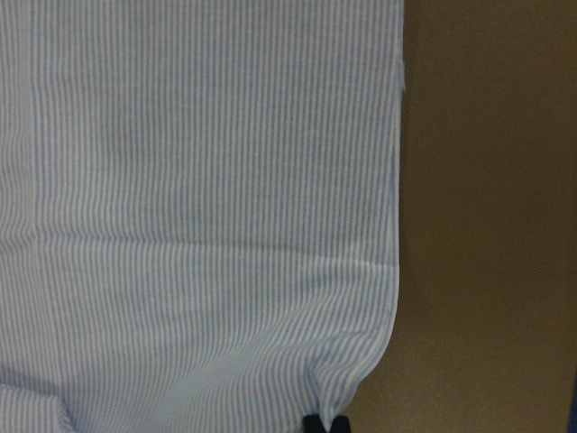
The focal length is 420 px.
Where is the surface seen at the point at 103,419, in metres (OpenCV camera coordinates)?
(-0.091, 0.099, 0.202)

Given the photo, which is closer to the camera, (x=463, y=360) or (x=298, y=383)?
(x=298, y=383)

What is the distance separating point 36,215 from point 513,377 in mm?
228

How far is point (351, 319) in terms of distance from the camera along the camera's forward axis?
0.578ft

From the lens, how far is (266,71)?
17.4cm

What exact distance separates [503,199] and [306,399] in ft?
0.379

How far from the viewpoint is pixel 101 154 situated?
0.183 metres

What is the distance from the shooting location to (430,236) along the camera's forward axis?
0.594 feet

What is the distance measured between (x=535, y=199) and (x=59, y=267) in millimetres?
211

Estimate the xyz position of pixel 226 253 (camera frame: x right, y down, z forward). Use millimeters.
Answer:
(-28, 17, 185)

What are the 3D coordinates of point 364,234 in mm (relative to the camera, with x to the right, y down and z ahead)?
(33, 9, 181)

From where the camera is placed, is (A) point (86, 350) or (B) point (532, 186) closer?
(B) point (532, 186)

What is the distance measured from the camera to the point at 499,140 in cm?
17.3

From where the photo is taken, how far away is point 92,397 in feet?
0.660

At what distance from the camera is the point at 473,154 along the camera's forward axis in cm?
17.5

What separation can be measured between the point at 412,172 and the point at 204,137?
0.297 feet

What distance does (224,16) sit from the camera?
0.171 meters

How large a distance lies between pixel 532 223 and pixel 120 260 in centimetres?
18.1

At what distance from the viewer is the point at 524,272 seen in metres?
0.181

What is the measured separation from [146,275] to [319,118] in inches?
4.07

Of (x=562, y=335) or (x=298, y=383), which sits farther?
(x=562, y=335)
